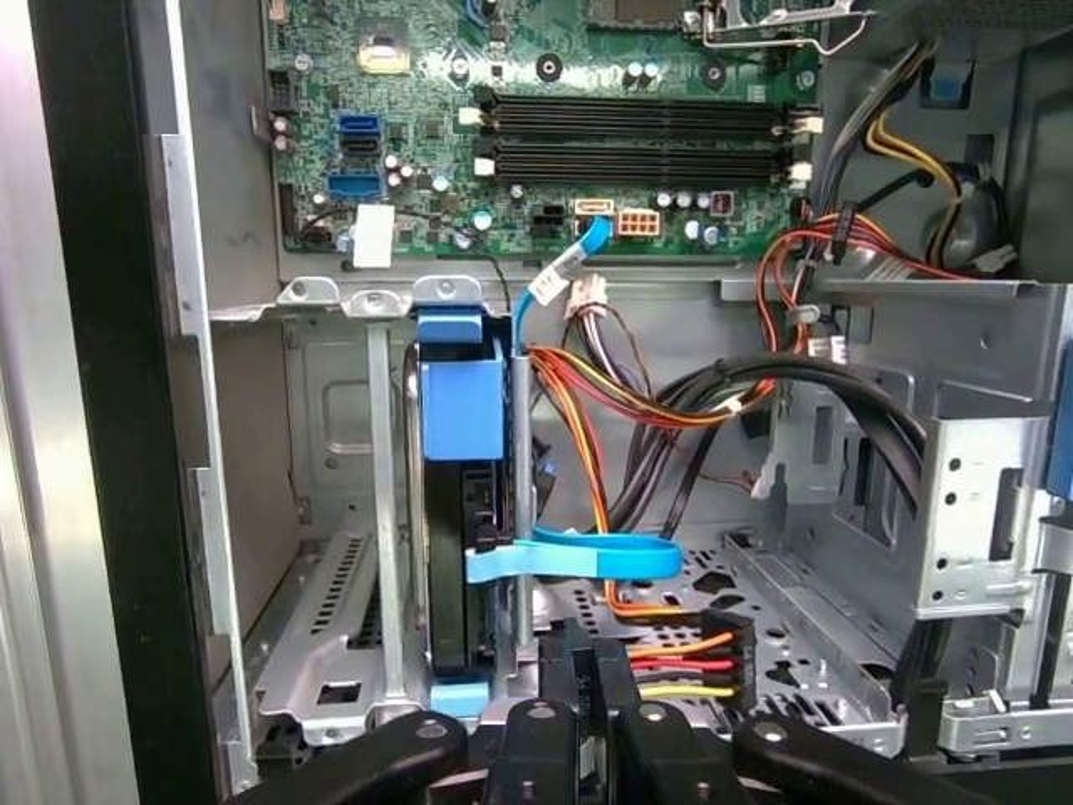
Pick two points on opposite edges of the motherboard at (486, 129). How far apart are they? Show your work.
Actual size ≈ 22.8 cm
Endpoints: (272, 129), (793, 129)
Apparent size = 793 - 272 = 521 px
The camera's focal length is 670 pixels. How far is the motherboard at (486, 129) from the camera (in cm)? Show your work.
Distance from the camera = focal length * actual size / apparent size = 670 * 22.8 / 521 = 29.3 cm
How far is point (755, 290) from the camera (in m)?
0.327
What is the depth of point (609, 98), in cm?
29.4
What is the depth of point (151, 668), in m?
0.162
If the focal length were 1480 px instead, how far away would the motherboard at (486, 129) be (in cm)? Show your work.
Distance from the camera = focal length * actual size / apparent size = 1480 * 22.8 / 521 = 64.8 cm
